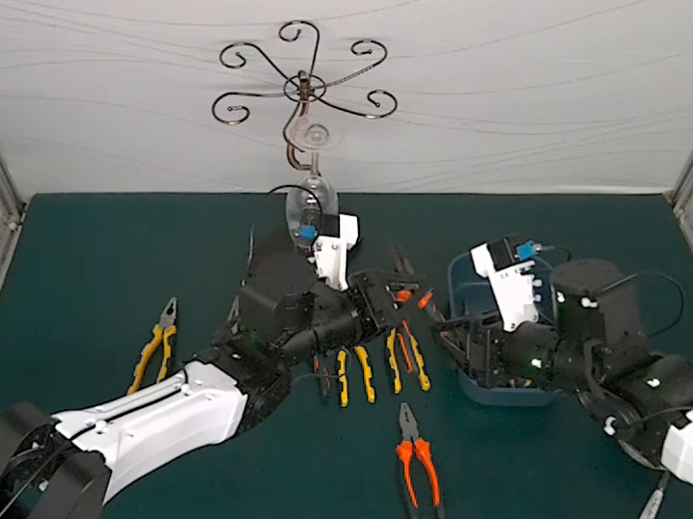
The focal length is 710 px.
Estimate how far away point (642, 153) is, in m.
1.21
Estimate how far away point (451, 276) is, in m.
1.05
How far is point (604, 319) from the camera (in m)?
0.59
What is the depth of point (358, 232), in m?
0.78
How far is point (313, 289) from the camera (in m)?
0.66
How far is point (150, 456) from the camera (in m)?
0.54
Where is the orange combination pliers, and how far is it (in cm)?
(410, 444), 93.1 cm
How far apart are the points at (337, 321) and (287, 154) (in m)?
0.34
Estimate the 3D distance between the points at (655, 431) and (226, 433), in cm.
35.8
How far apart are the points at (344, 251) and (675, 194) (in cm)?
80.5
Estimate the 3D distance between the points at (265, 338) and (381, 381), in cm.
39.1
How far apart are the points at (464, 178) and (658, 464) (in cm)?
76.2
